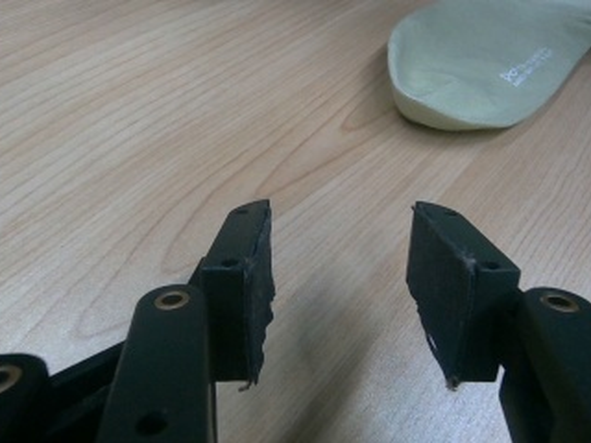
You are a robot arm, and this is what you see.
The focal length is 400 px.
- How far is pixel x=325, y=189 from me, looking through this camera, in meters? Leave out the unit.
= 0.146
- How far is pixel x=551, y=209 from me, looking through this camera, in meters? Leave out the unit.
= 0.151
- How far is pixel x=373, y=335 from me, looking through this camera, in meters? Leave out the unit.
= 0.118
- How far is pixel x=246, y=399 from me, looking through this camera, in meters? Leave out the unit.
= 0.105
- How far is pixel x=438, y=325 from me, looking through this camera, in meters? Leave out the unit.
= 0.084
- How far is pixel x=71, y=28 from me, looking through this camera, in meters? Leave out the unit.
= 0.182
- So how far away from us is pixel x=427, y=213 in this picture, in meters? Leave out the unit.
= 0.093
